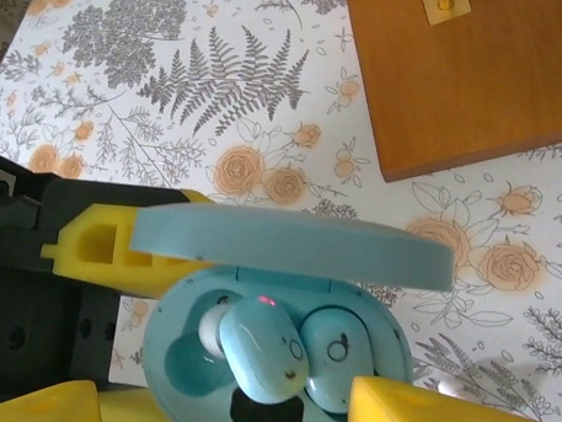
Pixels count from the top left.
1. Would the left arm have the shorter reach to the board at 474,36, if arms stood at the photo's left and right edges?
no
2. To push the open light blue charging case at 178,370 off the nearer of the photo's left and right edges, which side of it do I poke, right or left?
right
